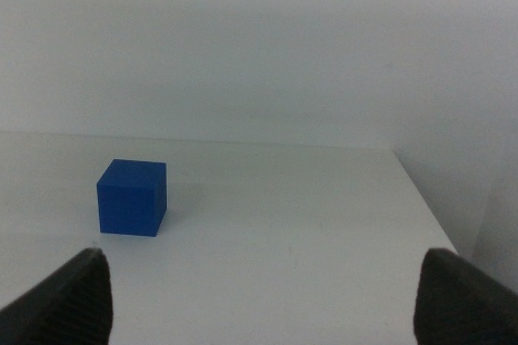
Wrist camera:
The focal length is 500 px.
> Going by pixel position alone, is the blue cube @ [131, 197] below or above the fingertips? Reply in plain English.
In the image, the blue cube @ [131, 197] is above the fingertips.
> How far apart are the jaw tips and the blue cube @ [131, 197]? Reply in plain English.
The separation between the fingertips and the blue cube @ [131, 197] measures 13.0in.
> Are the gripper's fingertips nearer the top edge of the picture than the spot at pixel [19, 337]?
Yes.
